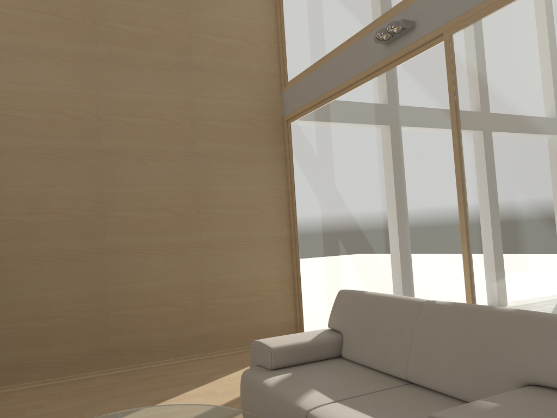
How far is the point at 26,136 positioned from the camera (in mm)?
4642

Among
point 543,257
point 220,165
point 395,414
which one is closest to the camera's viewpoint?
point 395,414

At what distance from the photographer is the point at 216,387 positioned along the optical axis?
162 inches

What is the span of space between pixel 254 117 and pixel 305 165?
2.85ft

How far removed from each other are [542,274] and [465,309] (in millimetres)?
823

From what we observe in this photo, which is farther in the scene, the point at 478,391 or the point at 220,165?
the point at 220,165

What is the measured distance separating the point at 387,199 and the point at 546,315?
2.24 metres

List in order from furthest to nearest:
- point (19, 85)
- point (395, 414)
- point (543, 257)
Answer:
point (19, 85) → point (543, 257) → point (395, 414)

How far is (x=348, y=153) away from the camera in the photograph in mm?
4694

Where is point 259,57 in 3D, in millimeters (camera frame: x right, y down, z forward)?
(-226, -1814, 5797)

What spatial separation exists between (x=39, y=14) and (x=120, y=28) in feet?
2.51

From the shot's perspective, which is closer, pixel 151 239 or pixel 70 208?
pixel 70 208

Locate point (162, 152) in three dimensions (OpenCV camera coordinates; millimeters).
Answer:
(-1245, -612, 5197)

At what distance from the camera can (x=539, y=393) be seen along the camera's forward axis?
1.85 m

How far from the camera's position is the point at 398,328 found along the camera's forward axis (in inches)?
107

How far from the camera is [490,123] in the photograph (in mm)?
3159

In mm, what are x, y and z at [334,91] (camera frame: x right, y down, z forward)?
(559, -1176, 4840)

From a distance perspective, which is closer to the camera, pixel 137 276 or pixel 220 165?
pixel 137 276

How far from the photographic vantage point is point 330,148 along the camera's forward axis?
497 centimetres

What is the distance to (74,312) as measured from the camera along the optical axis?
4.69 meters

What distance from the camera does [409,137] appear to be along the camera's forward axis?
390 cm

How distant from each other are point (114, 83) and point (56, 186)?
1232 millimetres

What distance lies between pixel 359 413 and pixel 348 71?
3.31 meters
